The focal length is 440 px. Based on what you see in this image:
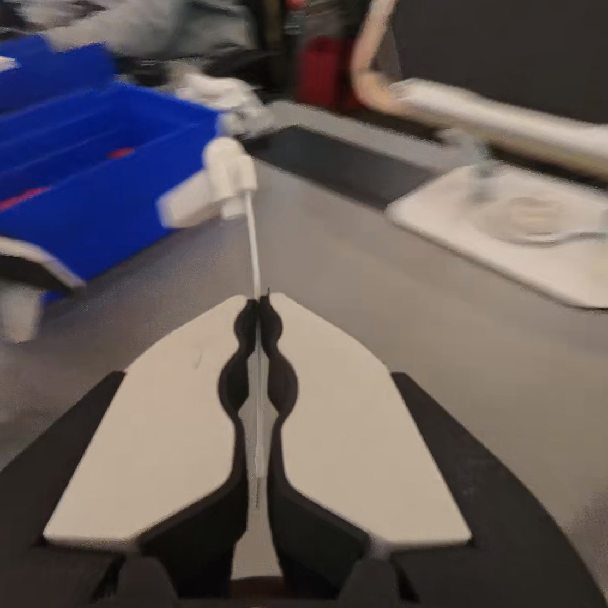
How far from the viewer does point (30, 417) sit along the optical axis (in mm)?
299

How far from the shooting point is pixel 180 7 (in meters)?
1.050

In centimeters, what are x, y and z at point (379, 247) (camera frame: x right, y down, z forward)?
(7.3, -5.3, 44.9)

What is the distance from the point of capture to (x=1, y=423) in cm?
29.6

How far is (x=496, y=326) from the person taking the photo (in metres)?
0.366

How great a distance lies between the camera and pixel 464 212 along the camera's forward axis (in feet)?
1.586

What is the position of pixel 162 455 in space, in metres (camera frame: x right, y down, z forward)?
(-0.024, 0.026, 0.072)

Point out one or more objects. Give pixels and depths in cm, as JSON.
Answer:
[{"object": "swab", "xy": [238, 185], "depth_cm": 14.2}]

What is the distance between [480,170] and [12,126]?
20.29 inches

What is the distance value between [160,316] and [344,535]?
1.128 ft

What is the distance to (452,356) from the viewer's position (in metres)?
0.343

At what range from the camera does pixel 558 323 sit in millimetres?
366

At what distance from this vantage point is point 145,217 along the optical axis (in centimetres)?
43.4
